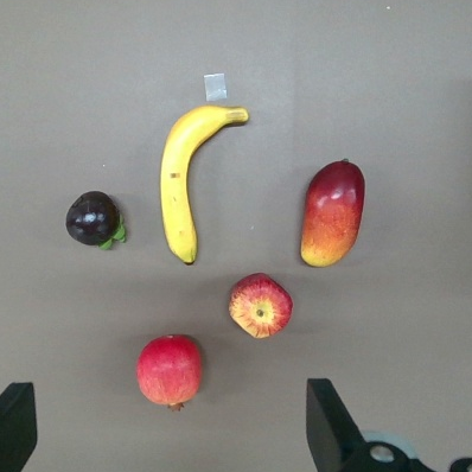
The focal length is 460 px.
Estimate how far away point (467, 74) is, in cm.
52.1
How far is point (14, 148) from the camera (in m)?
0.56
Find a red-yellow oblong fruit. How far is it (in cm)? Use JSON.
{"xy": [335, 197], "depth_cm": 49.2}
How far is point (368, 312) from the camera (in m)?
0.56
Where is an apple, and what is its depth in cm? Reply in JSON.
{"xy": [261, 304], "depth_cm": 50.2}
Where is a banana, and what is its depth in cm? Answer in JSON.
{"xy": [203, 122], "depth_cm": 51.6}
